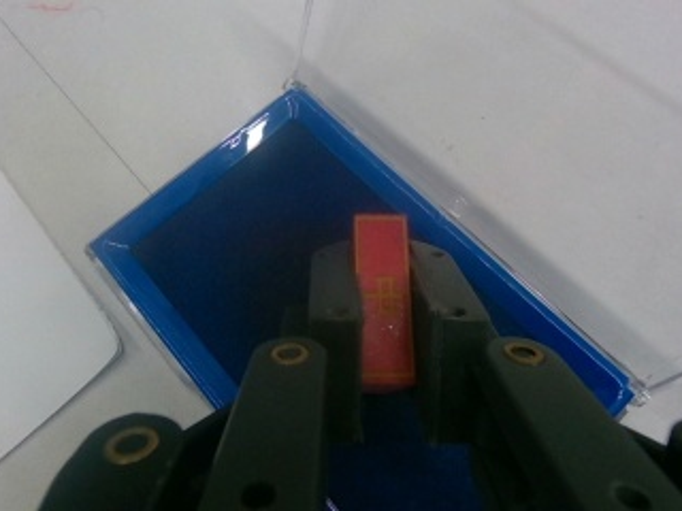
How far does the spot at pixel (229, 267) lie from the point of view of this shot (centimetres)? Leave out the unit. 13.3
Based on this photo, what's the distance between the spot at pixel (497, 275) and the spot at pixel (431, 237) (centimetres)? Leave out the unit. 2.1
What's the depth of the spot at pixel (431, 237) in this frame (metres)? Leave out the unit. 0.134
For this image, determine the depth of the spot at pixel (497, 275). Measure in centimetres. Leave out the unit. 12.6
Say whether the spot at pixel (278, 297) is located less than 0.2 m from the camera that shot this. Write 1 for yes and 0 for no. 1
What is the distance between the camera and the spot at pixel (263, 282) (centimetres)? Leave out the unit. 13.1
